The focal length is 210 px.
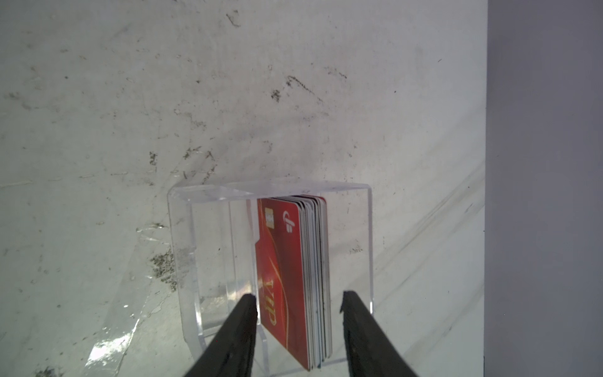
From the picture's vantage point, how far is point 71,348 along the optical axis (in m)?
0.133

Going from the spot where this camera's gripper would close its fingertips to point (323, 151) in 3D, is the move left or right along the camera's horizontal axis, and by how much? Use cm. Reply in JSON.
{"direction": "right", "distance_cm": 2.1}

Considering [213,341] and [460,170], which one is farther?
[460,170]

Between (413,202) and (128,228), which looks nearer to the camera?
(128,228)

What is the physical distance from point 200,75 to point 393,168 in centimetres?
18.3

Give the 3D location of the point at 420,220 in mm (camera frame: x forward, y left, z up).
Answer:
(230, -134, -37)

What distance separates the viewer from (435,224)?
0.238m

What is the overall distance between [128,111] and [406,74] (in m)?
0.234

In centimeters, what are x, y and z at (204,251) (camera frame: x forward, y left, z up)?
(15.6, 6.8, -4.6)

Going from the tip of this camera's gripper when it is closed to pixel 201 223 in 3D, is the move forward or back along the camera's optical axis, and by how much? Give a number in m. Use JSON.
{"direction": "forward", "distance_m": 0.059}

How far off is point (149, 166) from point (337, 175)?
142 millimetres

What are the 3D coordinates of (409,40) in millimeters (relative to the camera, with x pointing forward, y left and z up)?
(206, -109, 130)

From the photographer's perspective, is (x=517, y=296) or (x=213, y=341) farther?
(x=517, y=296)

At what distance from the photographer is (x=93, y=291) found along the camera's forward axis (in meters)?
0.135

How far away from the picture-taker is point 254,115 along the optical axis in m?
0.161

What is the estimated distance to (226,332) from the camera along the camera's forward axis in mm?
72

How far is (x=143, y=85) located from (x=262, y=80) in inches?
3.06

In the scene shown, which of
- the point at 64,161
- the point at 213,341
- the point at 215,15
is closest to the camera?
the point at 213,341

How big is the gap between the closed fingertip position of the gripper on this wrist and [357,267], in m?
0.126

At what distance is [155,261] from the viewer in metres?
0.146

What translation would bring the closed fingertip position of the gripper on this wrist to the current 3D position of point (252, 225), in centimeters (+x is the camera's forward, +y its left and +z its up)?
(7.2, 3.6, 2.1)

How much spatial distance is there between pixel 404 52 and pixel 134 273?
0.925 ft

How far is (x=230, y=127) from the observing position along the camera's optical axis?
0.155 m

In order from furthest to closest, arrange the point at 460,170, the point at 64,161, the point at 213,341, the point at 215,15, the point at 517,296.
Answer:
1. the point at 517,296
2. the point at 460,170
3. the point at 215,15
4. the point at 64,161
5. the point at 213,341

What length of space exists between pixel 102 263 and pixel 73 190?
0.045 metres

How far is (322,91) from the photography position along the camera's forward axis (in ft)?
0.585

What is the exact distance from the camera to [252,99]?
15.9 cm
